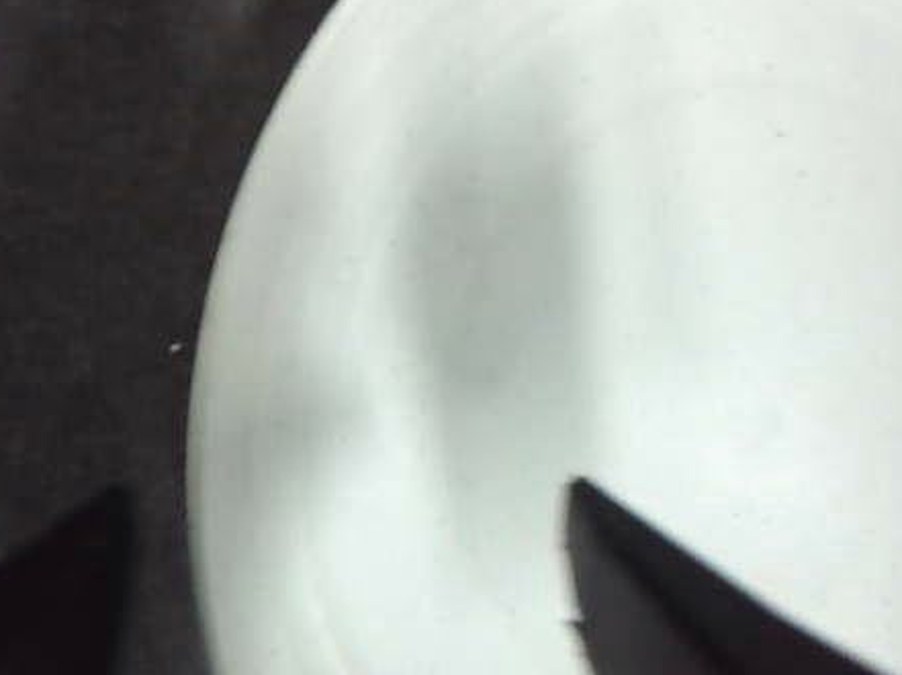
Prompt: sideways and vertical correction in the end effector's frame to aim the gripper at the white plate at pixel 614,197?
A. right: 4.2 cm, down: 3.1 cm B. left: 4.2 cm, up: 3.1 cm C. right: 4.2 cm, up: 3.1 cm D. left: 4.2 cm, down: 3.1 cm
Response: C. right: 4.2 cm, up: 3.1 cm

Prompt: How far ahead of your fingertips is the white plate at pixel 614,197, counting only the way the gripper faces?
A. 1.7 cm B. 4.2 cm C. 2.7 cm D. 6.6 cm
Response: B. 4.2 cm

